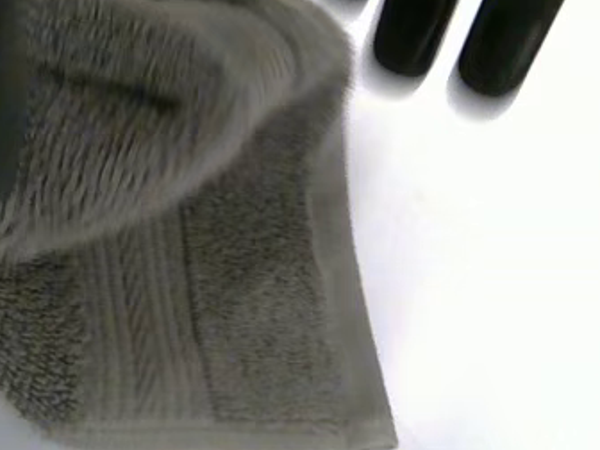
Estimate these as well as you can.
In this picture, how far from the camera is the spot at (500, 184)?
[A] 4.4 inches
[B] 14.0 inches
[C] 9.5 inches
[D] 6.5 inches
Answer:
B
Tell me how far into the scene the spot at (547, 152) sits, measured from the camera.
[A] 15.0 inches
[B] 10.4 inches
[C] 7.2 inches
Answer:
A
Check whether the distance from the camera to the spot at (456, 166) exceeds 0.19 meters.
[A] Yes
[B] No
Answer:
A
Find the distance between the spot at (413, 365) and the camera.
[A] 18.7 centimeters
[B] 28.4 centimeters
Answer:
B
